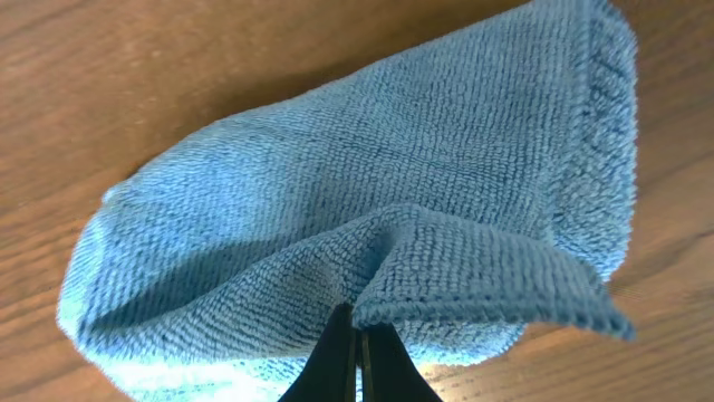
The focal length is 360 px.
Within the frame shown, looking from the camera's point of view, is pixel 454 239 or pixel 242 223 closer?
pixel 454 239

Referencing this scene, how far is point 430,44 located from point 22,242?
0.188 meters

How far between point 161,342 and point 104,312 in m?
0.025

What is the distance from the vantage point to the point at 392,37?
13.4 cm

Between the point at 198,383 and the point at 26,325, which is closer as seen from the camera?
the point at 198,383

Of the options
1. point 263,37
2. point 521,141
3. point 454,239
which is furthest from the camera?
point 263,37

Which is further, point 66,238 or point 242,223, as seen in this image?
point 66,238

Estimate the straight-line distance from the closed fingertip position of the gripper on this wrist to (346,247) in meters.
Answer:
0.026

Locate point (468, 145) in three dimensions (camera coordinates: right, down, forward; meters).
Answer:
(0.039, -0.018, 0.122)

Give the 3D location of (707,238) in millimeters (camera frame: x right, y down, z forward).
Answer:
(124, 14, 125)

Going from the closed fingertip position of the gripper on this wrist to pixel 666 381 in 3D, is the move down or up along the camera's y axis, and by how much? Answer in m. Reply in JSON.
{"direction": "down", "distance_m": 0.031}

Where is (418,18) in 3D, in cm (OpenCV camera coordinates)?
(2.4, -6.6, 13.2)

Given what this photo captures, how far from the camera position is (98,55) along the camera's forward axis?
14.7 cm

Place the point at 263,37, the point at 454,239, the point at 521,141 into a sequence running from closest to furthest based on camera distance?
1. the point at 454,239
2. the point at 521,141
3. the point at 263,37

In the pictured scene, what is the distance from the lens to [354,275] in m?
0.109

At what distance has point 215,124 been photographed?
5.28 inches

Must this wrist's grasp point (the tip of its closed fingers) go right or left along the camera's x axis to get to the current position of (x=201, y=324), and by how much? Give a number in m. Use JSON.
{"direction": "left", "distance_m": 0.048}

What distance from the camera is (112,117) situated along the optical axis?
148 millimetres

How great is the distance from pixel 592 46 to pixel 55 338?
0.781ft

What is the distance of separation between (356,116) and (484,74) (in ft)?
0.150

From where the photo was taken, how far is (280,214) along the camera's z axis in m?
0.131

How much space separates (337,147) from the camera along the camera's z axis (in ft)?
0.420

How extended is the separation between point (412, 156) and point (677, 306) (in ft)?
0.357

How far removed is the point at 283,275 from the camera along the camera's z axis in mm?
114

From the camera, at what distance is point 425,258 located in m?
0.092

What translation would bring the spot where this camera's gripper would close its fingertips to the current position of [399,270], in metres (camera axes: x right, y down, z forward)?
(0.012, -0.017, -0.006)

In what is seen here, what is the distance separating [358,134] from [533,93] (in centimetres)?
5.9
